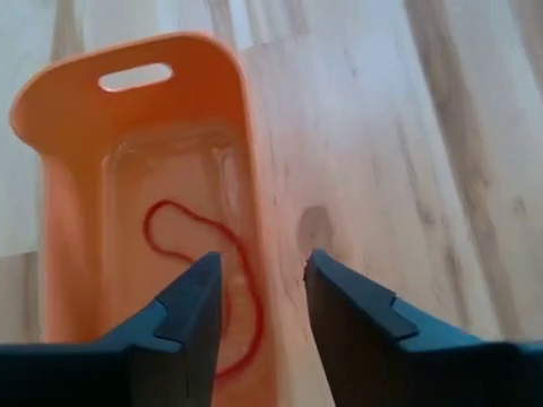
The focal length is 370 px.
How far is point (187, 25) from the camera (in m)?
0.212
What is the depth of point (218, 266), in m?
0.092
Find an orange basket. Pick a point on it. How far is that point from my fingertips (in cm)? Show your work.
Where the fingertips would meet: pixel (268, 266), depth ~ 10.9 cm
Orange basket: pixel (141, 147), depth ~ 19.9 cm
Ahead = object depth - fingertip depth = 19.9 - 10.9 = 9.0 cm
Right of the fingertips ~ -6.0 cm
Down from the fingertips ~ -4.9 cm
Total distance = sqrt(ahead**2 + right**2 + down**2) = sqrt(9.0**2 + (-6.0)**2 + (-4.9)**2) = 11.9 cm
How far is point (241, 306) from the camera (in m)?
0.172
